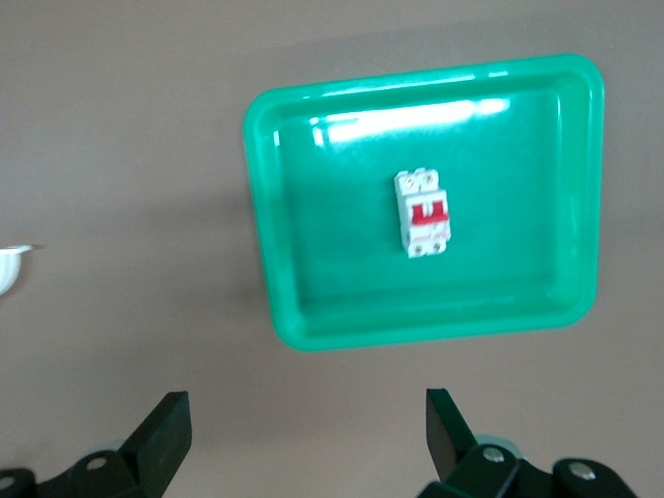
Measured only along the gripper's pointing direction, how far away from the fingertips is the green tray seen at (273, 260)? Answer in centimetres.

24.7 cm

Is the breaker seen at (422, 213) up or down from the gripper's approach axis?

up

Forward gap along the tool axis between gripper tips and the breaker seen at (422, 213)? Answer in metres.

0.196 m

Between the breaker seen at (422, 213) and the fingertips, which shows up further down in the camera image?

the fingertips

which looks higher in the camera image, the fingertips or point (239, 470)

the fingertips

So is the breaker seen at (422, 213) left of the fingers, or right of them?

right

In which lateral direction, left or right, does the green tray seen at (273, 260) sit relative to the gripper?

left

